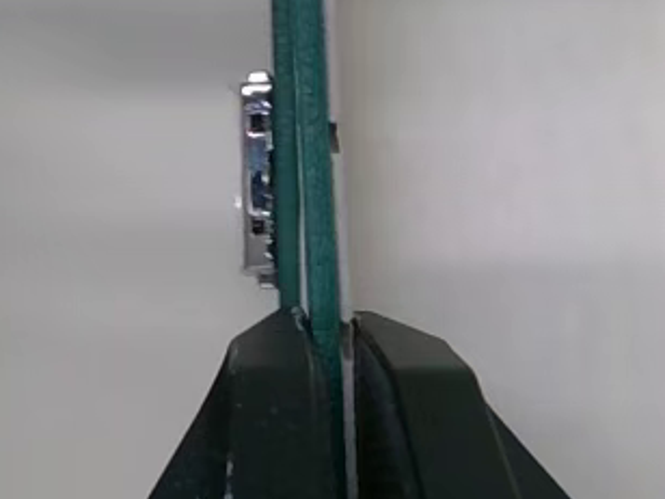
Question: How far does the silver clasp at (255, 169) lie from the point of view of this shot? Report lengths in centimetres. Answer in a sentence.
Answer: Relative to the camera, the silver clasp at (255, 169) sits at a depth of 11.3 centimetres.

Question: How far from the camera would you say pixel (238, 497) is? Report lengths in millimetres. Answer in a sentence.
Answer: Along the camera's viewing axis, pixel (238, 497) is 62 millimetres out.

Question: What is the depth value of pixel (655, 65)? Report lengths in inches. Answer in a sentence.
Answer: The range from the camera to pixel (655, 65) is 5.9 inches.

